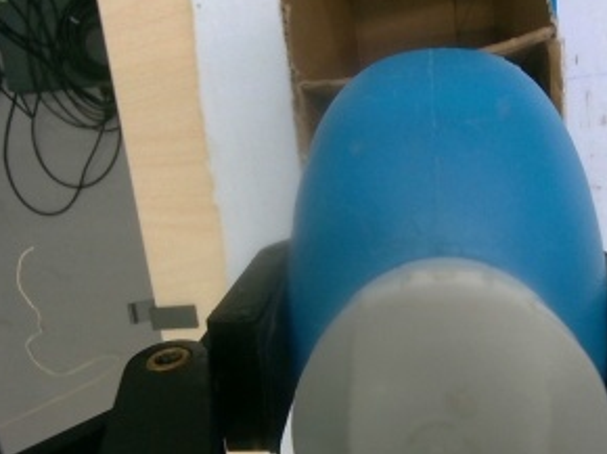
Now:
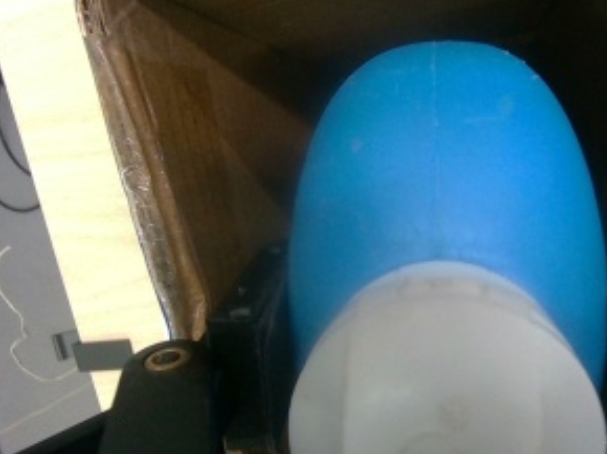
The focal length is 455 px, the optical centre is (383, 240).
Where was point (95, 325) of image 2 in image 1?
[168, 294]
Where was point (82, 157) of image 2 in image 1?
[172, 166]
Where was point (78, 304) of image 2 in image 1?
[156, 278]
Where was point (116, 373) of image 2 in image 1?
[181, 332]
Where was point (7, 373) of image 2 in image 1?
[21, 367]
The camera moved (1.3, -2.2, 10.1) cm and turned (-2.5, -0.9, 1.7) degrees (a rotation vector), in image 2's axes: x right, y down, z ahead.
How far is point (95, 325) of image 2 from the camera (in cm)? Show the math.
Match in image 1: (168, 294)
Lens distortion: small
With the camera's turn undone = (168, 294) rotated by (2.5, 0.9, -1.7) degrees = (179, 280)
Shift in x = 179 - 95 = 84 px
Pixels from centre = 179 - 383 = -204 px
Depth = (focal length × move right - pixels from centre × move ahead) / shift = (455 × 1.3 - (-204) × 10.1) / 84 = (591.5 - (-2060.4)) / 84 = 2651.9 / 84 = 31.6 cm
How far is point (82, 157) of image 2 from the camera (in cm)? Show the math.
Match in image 1: (172, 166)
Lens distortion: small
With the camera's turn undone = (172, 166) rotated by (2.5, 0.9, -1.7) degrees = (177, 152)
Shift in x = 177 - 82 = 95 px
Pixels from centre = 177 - 383 = -206 px
Depth = (focal length × move right - pixels from centre × move ahead) / shift = (455 × 1.3 - (-206) × 10.1) / 95 = (591.5 - (-2080.6)) / 95 = 2672.1 / 95 = 28.1 cm
